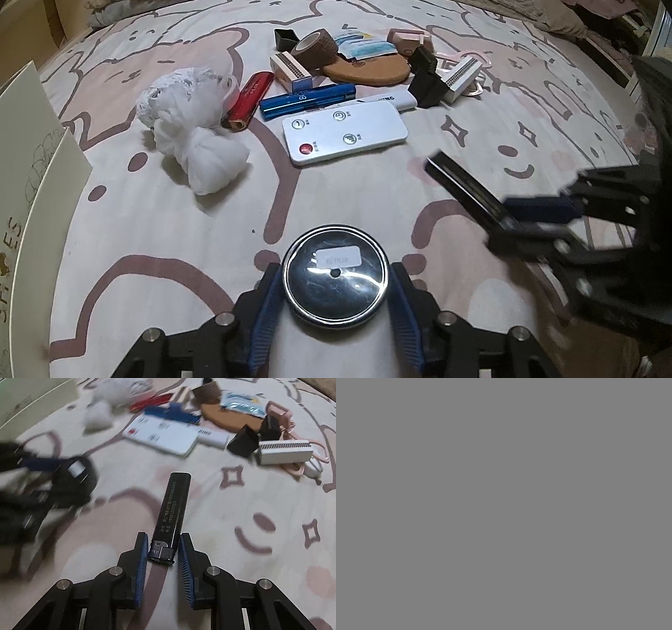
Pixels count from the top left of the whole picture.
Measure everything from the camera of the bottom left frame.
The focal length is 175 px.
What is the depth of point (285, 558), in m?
0.111
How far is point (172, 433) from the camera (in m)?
0.182
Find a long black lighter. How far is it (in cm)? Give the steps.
Location: (173, 508)
Edges: (159, 514), (183, 520)
Apparent size = √((183 - 159)² + (520 - 514)²) = 25 px
True size ≈ 1.9 cm
Distance = focal length × true size / apparent size = 175 × 1.9 / 25 = 13.3 cm
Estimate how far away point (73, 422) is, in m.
0.227
